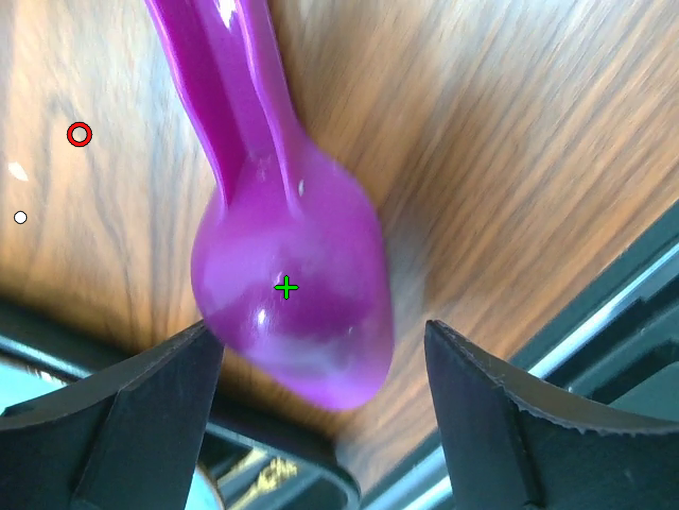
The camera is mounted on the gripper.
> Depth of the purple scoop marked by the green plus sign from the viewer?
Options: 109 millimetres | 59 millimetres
109 millimetres
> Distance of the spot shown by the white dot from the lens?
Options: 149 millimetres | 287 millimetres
149 millimetres
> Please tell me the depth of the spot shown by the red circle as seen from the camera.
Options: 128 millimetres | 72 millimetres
128 millimetres
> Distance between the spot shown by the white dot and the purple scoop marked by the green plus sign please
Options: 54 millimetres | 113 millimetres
113 millimetres
